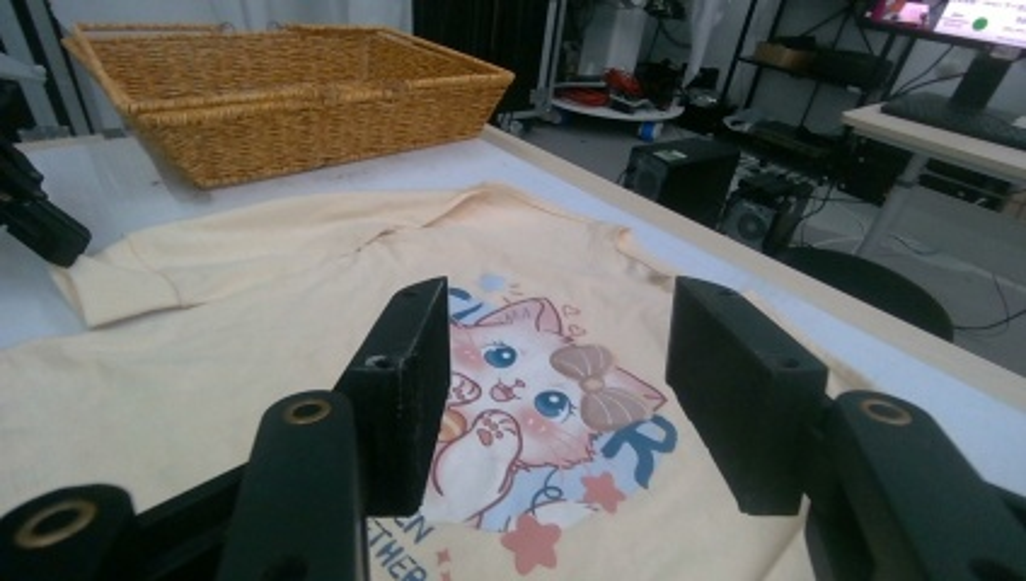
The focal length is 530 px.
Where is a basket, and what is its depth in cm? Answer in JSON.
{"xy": [257, 105], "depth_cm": 45.2}
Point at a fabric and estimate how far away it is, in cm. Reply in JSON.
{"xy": [228, 301], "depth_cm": 35.5}
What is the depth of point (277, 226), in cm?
44.3
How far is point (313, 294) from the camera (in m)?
0.372
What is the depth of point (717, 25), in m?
2.891
